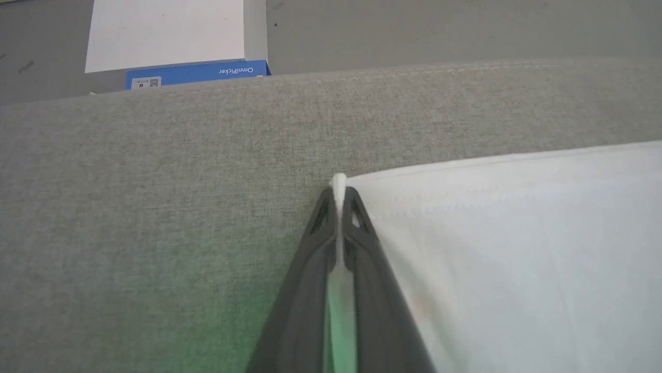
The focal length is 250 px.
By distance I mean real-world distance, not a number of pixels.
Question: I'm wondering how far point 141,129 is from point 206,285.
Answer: Approx. 2.8 inches

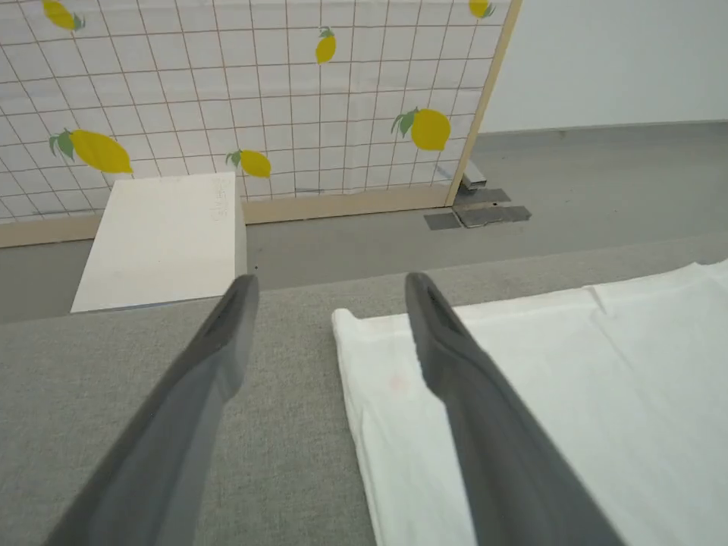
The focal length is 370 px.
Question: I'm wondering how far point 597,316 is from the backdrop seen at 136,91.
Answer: Approx. 25.5 inches

